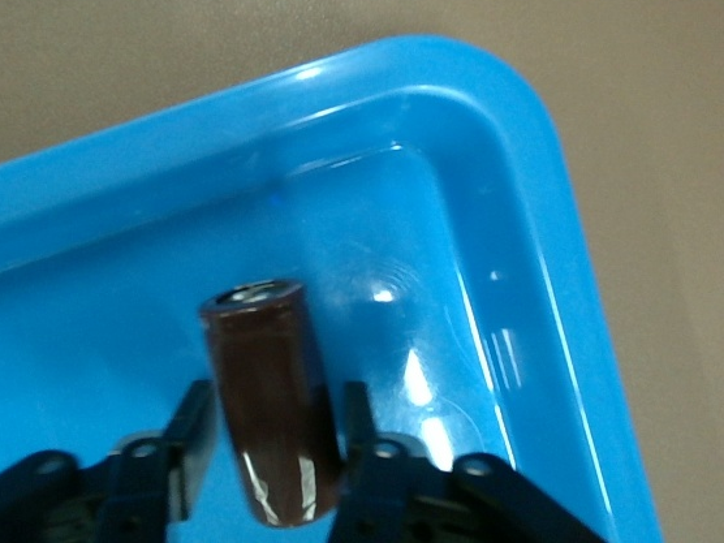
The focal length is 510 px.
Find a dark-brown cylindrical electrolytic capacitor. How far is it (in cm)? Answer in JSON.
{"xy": [259, 334], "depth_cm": 12.5}
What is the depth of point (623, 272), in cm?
15.8
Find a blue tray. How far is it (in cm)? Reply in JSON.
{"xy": [387, 172], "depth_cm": 15.0}
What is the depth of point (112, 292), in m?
0.151
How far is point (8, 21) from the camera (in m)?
0.144
